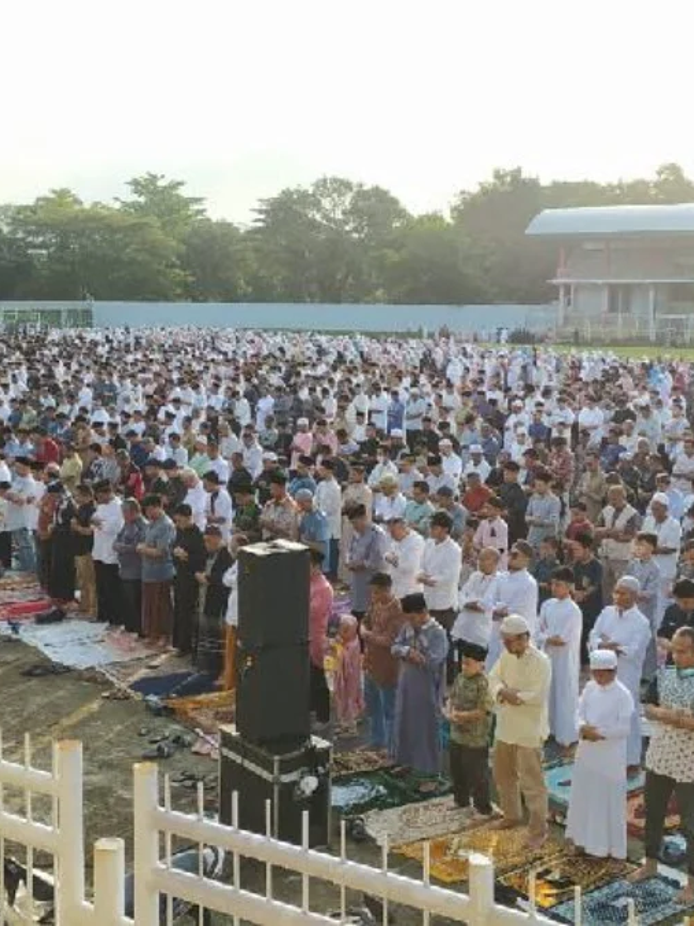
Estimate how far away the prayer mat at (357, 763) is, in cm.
839.8
